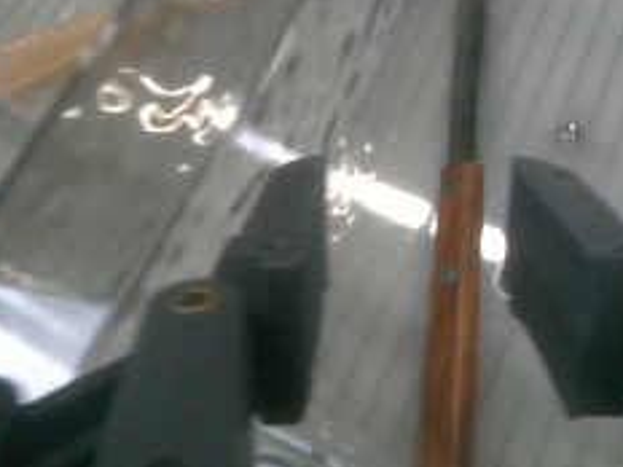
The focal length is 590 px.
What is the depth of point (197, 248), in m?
0.208
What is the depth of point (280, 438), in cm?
18.3
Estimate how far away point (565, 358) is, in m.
0.079
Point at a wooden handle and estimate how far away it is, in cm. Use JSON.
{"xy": [455, 309], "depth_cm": 18.2}
